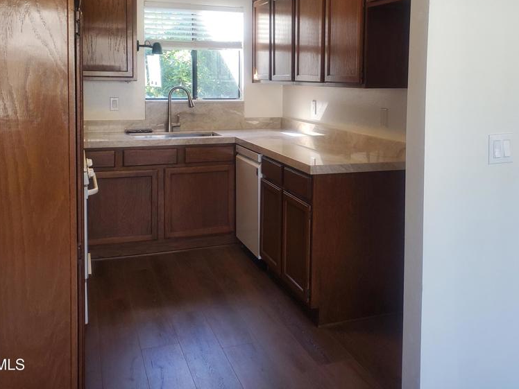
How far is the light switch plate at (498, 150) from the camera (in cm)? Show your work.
Edge pixels: (500, 133), (500, 163)
Real size ≈ 11.5 cm
Size in the image = 163 - 133 = 30 px
Focal length ≈ 530 px
Depth = focal length * real size / size in the image = 530 * 11.5 / 30 = 203.2 cm
